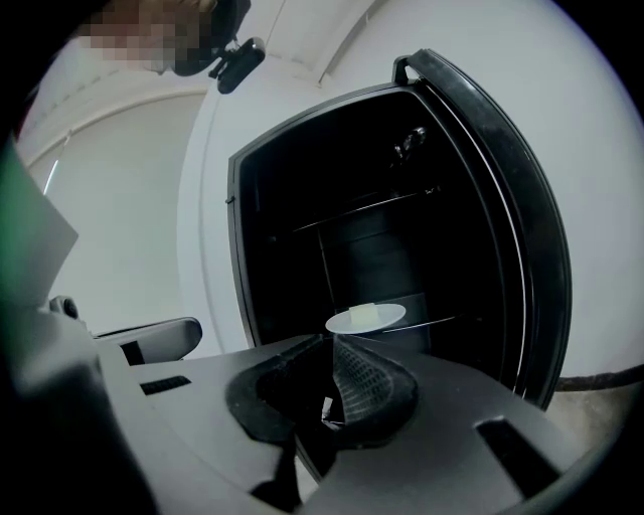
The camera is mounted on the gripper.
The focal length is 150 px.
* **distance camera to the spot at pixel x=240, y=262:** 8.8 inches
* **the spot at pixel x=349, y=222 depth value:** 19.9 inches
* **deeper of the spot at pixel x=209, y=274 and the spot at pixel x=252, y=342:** The spot at pixel x=209, y=274
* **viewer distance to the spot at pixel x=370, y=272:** 18.6 inches
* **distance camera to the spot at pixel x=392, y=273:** 17.6 inches
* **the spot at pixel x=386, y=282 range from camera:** 17.8 inches
